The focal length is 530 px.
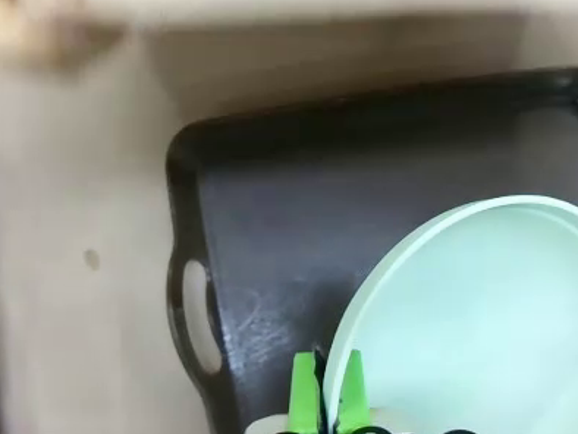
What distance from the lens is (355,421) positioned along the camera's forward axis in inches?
4.43

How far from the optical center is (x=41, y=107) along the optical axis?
15.85 inches

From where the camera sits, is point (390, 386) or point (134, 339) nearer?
point (390, 386)

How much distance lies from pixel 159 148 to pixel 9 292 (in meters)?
0.165

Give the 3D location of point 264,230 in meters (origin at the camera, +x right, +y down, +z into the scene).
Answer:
(-0.018, 0.010, 0.390)

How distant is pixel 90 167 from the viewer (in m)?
0.399

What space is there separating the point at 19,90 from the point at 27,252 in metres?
0.139

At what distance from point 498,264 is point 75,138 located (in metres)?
0.350

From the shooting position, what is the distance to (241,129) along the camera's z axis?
39.6cm

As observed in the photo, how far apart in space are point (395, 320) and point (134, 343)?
0.910ft

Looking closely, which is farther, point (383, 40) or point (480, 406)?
point (383, 40)

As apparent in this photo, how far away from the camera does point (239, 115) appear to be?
1.316ft

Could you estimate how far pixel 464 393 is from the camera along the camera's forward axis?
0.161 meters

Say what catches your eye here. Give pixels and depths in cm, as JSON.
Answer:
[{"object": "mint bowl", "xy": [505, 333], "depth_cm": 16.2}, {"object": "tray", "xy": [300, 216], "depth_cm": 39.1}]

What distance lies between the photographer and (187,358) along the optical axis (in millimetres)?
382

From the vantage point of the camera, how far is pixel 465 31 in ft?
1.576

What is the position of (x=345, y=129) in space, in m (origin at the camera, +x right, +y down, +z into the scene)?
(0.043, -0.066, 0.401)
